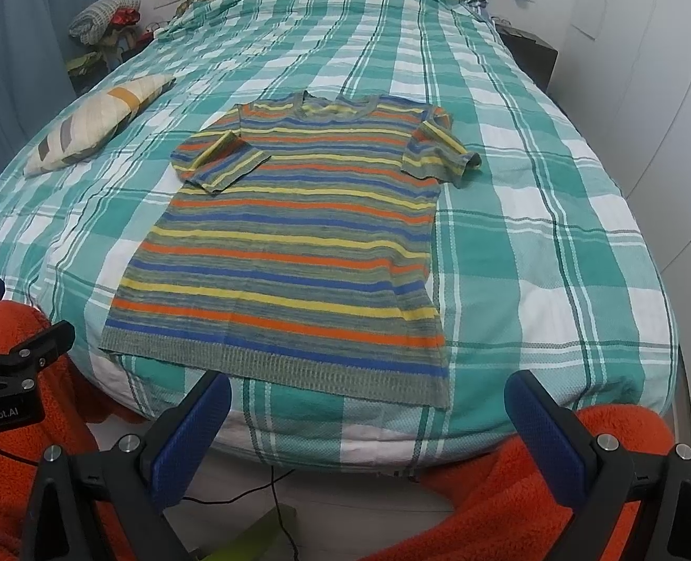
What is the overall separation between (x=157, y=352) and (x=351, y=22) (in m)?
1.344

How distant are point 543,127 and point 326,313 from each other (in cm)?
53.7

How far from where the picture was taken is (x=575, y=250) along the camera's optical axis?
1.085 feet

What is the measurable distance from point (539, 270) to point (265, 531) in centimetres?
54.9

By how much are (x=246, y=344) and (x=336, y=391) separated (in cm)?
9.5

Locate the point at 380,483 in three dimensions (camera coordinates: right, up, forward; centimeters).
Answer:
(6.8, -43.6, 59.5)

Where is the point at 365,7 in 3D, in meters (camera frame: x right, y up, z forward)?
(0.066, 1.220, 1.058)

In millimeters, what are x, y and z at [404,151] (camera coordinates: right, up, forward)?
(84, 187, 437)

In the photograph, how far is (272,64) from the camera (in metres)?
0.702

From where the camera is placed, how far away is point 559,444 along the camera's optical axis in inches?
2.57

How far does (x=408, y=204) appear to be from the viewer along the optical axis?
1.248 ft

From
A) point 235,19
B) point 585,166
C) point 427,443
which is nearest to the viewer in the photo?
point 427,443

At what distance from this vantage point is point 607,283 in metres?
0.297

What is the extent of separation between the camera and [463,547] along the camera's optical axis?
158mm

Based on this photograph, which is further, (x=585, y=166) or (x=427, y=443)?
(x=585, y=166)

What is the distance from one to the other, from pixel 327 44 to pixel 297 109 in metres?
0.539

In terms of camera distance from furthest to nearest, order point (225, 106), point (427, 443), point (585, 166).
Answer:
point (225, 106) > point (585, 166) > point (427, 443)

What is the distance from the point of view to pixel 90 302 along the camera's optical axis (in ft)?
1.044

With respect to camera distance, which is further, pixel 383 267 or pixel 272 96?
pixel 272 96

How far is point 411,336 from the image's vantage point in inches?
11.21

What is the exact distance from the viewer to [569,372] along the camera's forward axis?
25.5 centimetres

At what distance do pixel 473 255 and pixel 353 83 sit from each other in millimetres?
480

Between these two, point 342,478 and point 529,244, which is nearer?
point 529,244
